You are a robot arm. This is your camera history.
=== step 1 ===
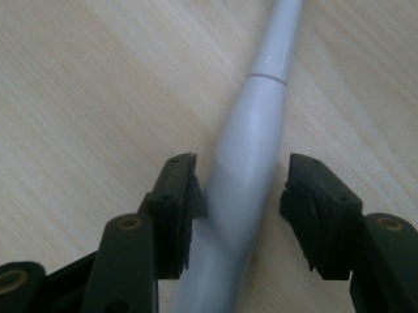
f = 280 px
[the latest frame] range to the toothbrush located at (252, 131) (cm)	9
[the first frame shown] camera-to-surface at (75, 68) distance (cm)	13
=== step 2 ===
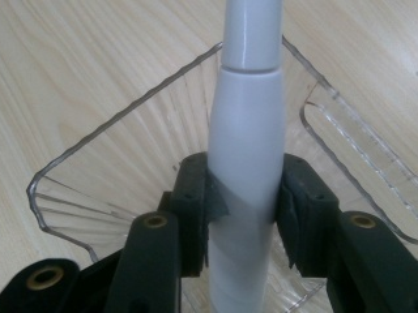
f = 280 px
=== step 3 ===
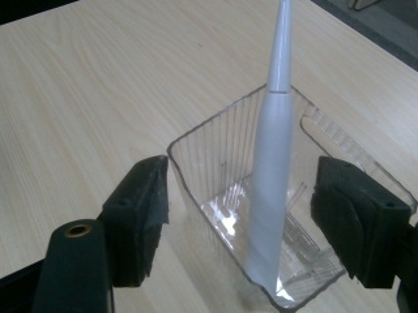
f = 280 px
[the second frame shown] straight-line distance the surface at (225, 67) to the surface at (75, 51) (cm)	19
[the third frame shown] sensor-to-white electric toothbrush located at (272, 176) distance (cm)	17
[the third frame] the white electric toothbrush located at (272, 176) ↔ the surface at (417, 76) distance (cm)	32
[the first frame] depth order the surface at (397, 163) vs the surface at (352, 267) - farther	surface at (397, 163)
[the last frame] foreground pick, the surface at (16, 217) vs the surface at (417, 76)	surface at (16, 217)
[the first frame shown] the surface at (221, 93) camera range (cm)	13
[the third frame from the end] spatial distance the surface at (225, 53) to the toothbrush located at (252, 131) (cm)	5
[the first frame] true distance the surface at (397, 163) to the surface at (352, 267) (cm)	7
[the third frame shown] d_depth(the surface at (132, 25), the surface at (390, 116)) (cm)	7
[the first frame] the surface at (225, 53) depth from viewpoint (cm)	13
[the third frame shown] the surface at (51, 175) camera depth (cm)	28
